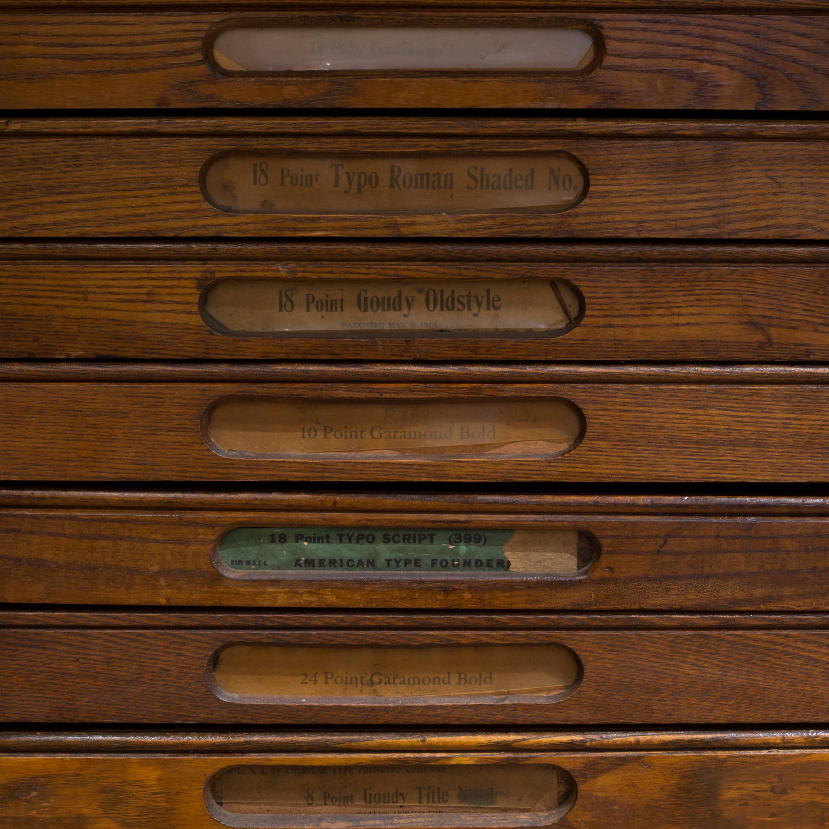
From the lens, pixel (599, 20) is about 386 millimeters away.
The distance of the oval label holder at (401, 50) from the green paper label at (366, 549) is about 167 millimeters.
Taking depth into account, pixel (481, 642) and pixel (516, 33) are 205 millimeters apart.
